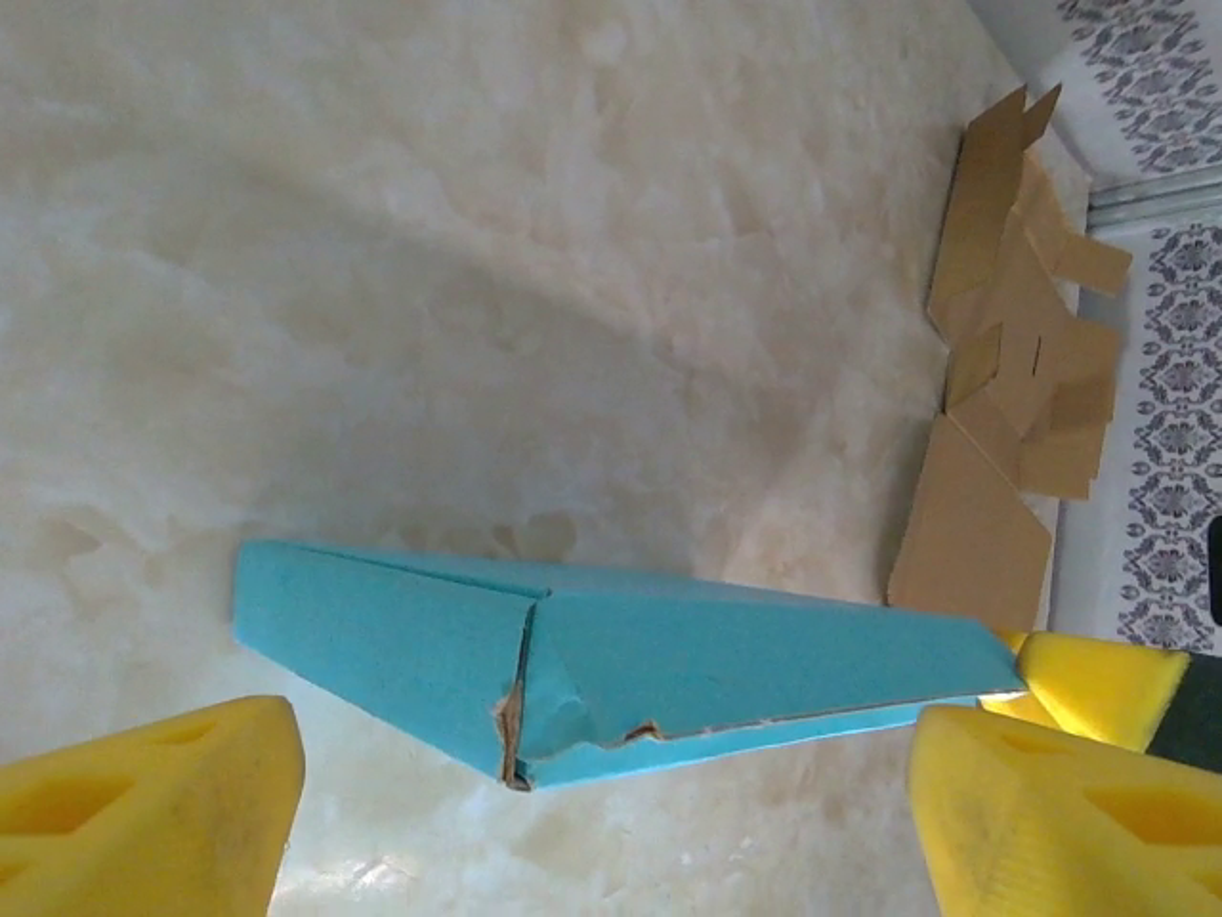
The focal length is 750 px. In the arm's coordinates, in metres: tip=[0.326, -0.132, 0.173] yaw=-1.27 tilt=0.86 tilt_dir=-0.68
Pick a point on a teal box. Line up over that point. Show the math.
Teal box: pixel (545, 673)
Going straight down, the gripper lands at: (204, 578)
Error right in the picture ≈ 0.009 m
Error up in the picture ≈ 0.001 m
Picture right, in the arm's axes = (cos(yaw), sin(yaw)) = (cos(-1.27), sin(-1.27)) = (0.296, -0.955)
Picture up, in the arm's axes = (-sin(yaw), cos(yaw)) = (0.955, 0.296)
Move = error right × picture right + error up × picture up = 0.009 × (0.296, -0.955) + 0.001 × (0.955, 0.296) = (0.004, -0.008) m
New position = tip + move = (0.326, -0.132) + (0.004, -0.008) = (0.330, -0.140) m
Length of the move = √(0.004² + (-0.008)²) = 0.009 m
Lined up to begin with (within 0.02 m)? 0.009 < 0.02, so yes
